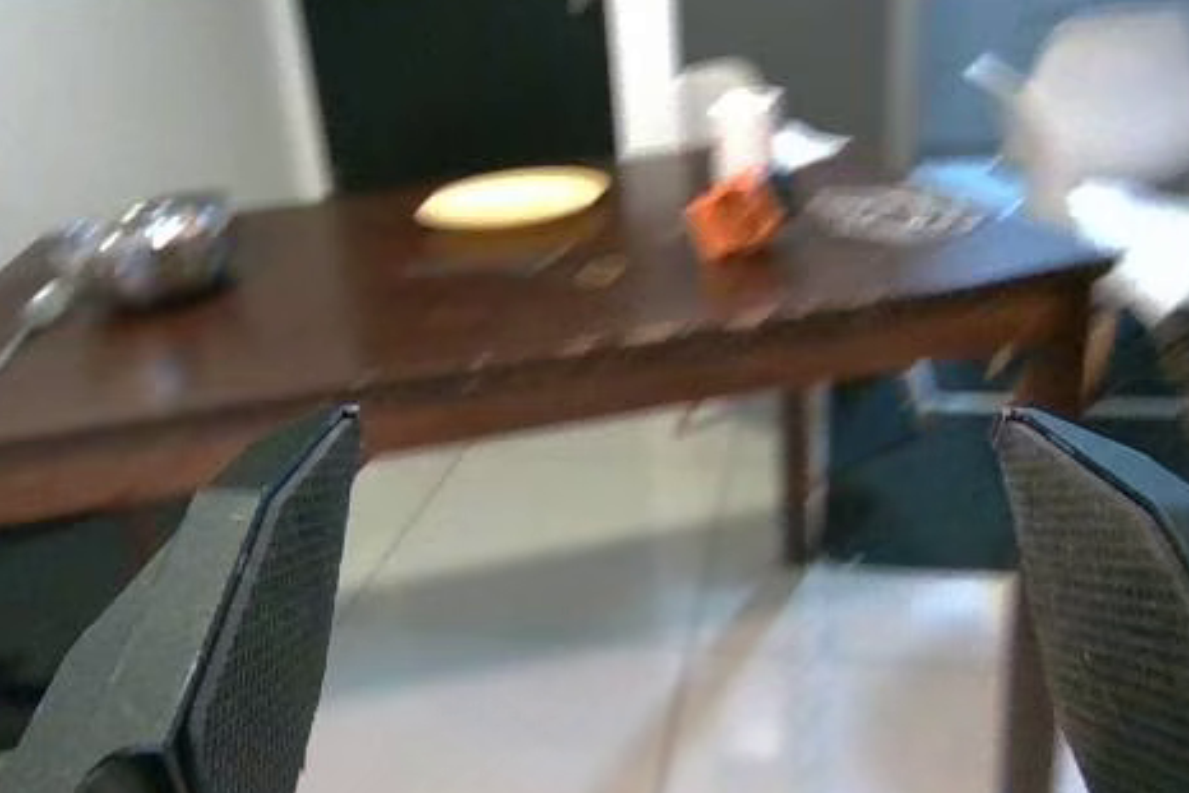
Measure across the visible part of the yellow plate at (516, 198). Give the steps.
True size ≈ 21.4 cm
Opposite edges: (415, 211), (608, 187)
Apparent size = √((608 − 415)² + (211 − 187)²) = 194 px
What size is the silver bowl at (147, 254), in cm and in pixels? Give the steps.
True size ≈ 15.0 cm
Opposite edges: (67, 280), (230, 229)
Apparent size = √((230 − 67)² + (280 − 229)²) = 171 px
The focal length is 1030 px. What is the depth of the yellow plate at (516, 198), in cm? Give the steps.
Distance = focal length × true size / apparent size = 1030 × 21.4 / 194 = 113.6 cm
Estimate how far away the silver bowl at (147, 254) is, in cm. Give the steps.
Distance = focal length × true size / apparent size = 1030 × 15.0 / 171 = 90.4 cm
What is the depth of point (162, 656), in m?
0.074
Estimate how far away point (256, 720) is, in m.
0.076
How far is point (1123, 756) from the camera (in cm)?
8.7
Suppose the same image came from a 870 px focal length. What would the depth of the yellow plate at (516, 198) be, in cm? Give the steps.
Distance = focal length × true size / apparent size = 870 × 21.4 / 194 = 96.0 cm
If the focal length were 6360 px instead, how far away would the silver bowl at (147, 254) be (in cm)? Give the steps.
Distance = focal length × true size / apparent size = 6360 × 15.0 / 171 = 557.9 cm
